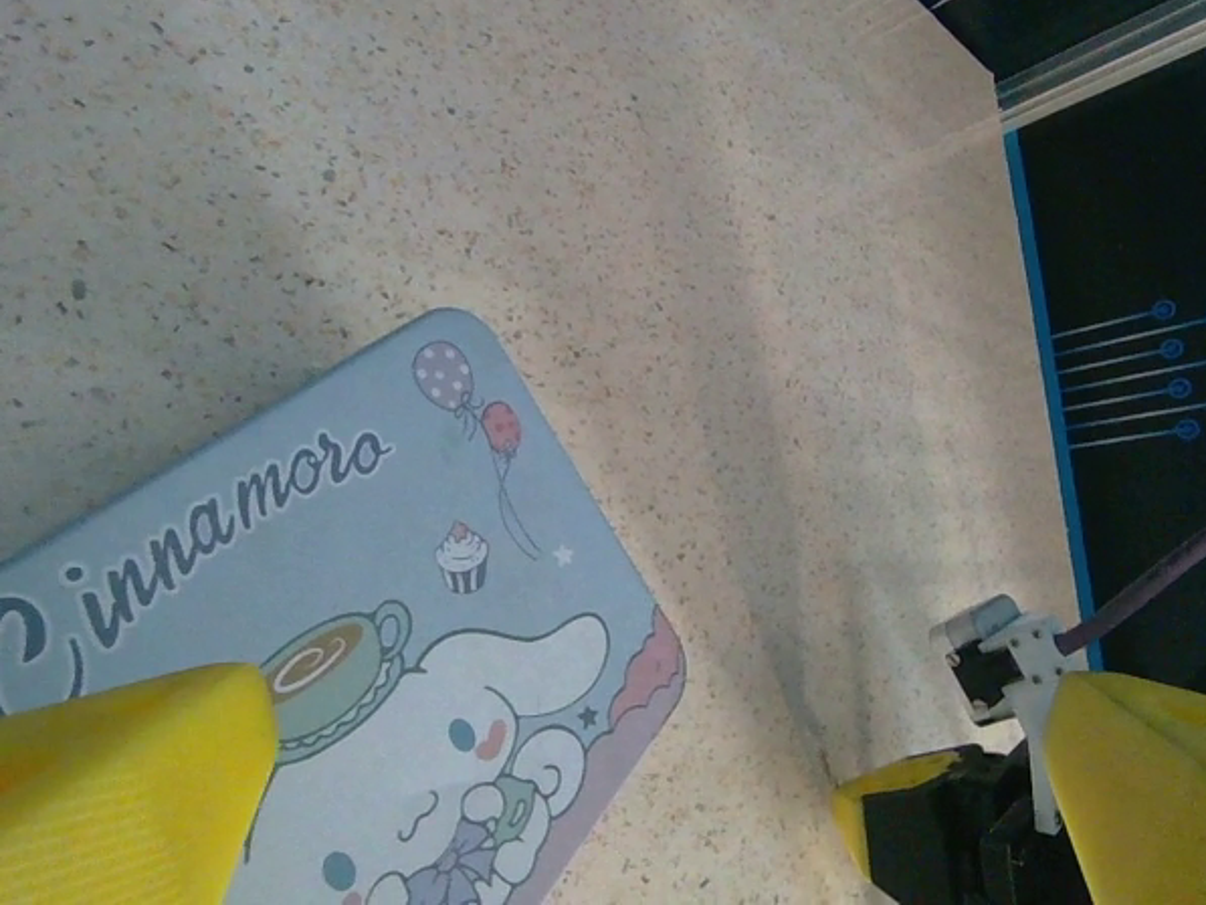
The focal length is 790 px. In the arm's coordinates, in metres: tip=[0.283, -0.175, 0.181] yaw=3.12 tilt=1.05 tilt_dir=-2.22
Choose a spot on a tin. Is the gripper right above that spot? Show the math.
Tin: at (306, 605)
Where the gripper would land: (321, 687)
Gap right in the image ≈ -0.006 m
Gap up in the image ≈ 0.016 m
Image right, in the arm's axes = (cos(yaw), sin(yaw)) = (cos(3.12), sin(3.12)) = (-1.000, 0.022)
Image up, in the arm's axes = (-sin(yaw), cos(yaw)) = (-0.022, -1.000)
Move = gap right × image right + gap up × image up = -0.006 × (-1.000, 0.022) + 0.016 × (-0.022, -1.000) = (0.006, -0.016) m
New position = tip + move = (0.283, -0.175) + (0.006, -0.016) = (0.289, -0.191) m
Distance to move = √(0.006² + (-0.016)²) = 0.017 m
Lined up (within 0.02 m)? 0.017 < 0.02, so yes
